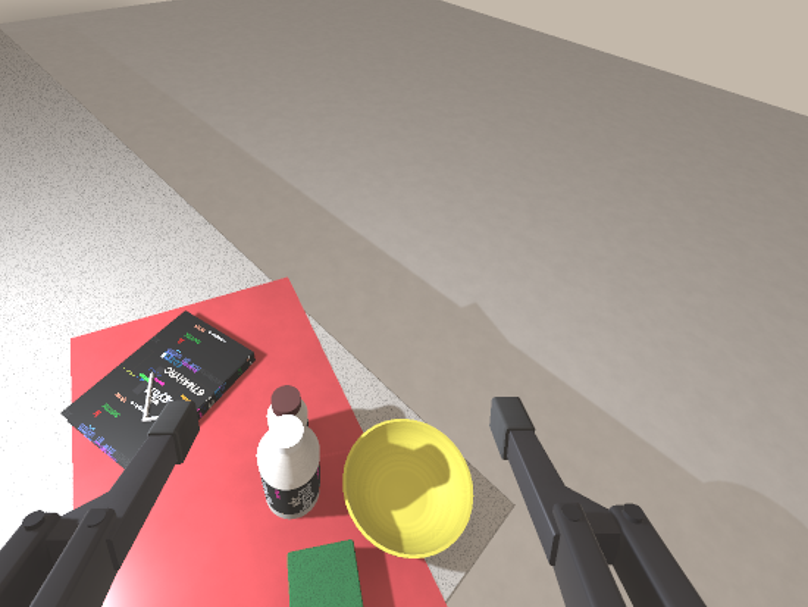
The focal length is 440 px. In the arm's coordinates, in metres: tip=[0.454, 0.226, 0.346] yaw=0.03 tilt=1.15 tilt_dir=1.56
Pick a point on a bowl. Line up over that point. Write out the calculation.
Bowl: at (407, 488)
Where the gripper would land if lowered straight down: (330, 603)
Offset right in the picture: about 0.079 m
Offset up in the picture: about 0.106 m
Picture right, in the arm's axes = (cos(yaw), sin(yaw)) = (cos(0.03), sin(0.03)) = (1.000, 0.030)
Picture up, in the arm's axes = (-sin(yaw), cos(yaw)) = (-0.030, 1.000)
Move = offset right * picture right + offset up * picture up = 0.079 * (1.000, 0.030) + 0.106 * (-0.030, 1.000) = (0.076, 0.108) m
Goal = tip + move = (0.454, 0.226) + (0.076, 0.108) = (0.530, 0.334) m
Distance to move = sqrt(0.076^2 + 0.108^2) = 0.132 m
Lined up before the move (within 0.02 m)? 0.132 >= 0.02, so no
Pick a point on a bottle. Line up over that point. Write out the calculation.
Bottle: at (290, 468)
Where the gripper would land if lowered straight down: (330, 603)
Offset right in the picture: about -0.042 m
Offset up in the picture: about 0.083 m
Picture right, in the arm's axes = (cos(yaw), sin(yaw)) = (cos(0.03), sin(0.03)) = (1.000, 0.030)
Picture up, in the arm's axes = (-sin(yaw), cos(yaw)) = (-0.030, 1.000)
Move = offset right * picture right + offset up * picture up = -0.042 * (1.000, 0.030) + 0.083 * (-0.030, 1.000) = (-0.044, 0.082) m
Goal = tip + move = (0.454, 0.226) + (-0.044, 0.082) = (0.410, 0.308) m
Distance to move = sqrt((-0.044)^2 + 0.082^2) = 0.093 m
Lined up before the move (within 0.02 m)? 0.093 >= 0.02, so no
